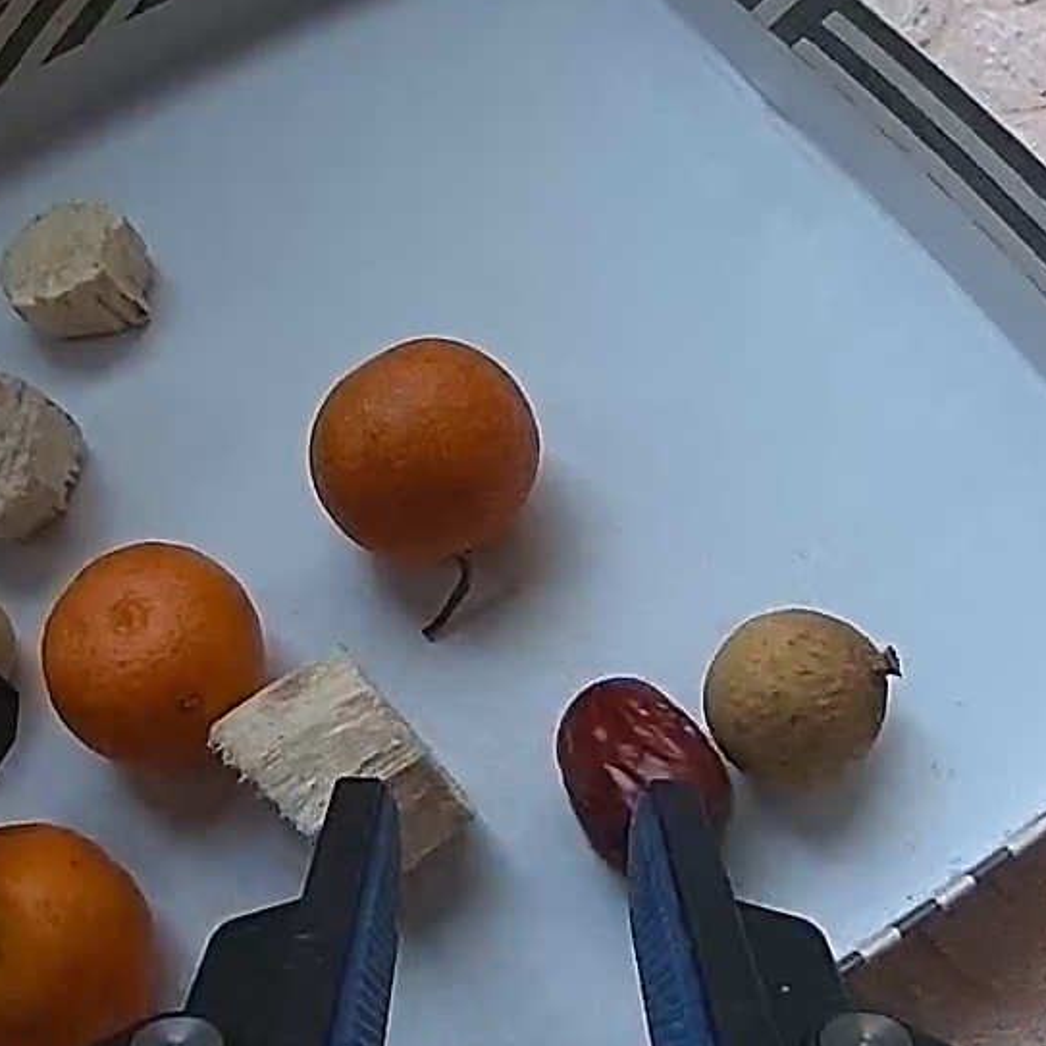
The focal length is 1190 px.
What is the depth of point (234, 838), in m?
0.166
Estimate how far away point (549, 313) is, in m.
0.201
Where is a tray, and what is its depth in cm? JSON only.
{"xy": [488, 76], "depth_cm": 23.0}
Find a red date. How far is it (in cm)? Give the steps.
Pixel: (628, 736)
Opposite edges: (567, 789), (706, 737)
Size in the image = √((706 - 567)² + (789 - 737)²) = 148 px
Real size ≈ 1.9 cm
Depth = focal length · real size / size in the image = 1190 · 1.9 / 148 = 15.3 cm
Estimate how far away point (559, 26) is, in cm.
23.4
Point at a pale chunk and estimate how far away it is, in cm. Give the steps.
Pixel: (316, 729)
Opposite edges: (290, 821), (404, 717)
Size in the image = √((404 - 290)² + (821 - 717)²) = 154 px
Real size ≈ 1.9 cm
Depth = focal length · real size / size in the image = 1190 · 1.9 / 154 = 14.7 cm
